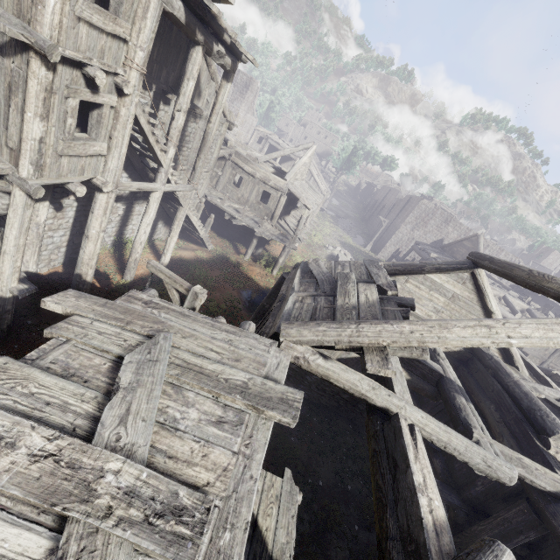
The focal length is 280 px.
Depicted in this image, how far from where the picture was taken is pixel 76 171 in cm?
748

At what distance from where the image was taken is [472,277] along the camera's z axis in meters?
8.70

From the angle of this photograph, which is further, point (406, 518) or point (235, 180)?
point (235, 180)

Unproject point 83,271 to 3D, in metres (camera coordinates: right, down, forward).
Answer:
(-6.67, -0.28, 9.51)

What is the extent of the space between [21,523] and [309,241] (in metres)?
29.2

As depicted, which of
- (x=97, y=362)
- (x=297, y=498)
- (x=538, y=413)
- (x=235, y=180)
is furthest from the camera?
(x=235, y=180)

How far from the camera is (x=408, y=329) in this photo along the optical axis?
177 inches

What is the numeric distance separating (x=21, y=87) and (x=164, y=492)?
7923 millimetres

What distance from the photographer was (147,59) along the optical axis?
288 inches

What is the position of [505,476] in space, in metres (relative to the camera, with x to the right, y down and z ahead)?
(3.99, 3.47, 4.95)

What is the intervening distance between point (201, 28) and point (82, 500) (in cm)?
1097

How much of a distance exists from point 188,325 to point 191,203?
10290mm

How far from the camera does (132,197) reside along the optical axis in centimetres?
1293

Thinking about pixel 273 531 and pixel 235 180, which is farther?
pixel 235 180

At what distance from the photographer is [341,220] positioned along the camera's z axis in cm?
4644

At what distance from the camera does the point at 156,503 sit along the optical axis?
222cm

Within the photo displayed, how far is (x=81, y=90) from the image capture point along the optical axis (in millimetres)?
6469

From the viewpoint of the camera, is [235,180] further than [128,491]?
Yes

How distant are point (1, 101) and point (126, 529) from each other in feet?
27.6

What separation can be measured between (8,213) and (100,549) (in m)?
7.92

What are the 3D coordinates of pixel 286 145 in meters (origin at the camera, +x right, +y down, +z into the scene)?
(0.85, -17.46, 36.41)

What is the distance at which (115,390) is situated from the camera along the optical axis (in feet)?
9.71

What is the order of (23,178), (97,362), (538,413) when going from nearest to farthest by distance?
(97,362) → (23,178) → (538,413)
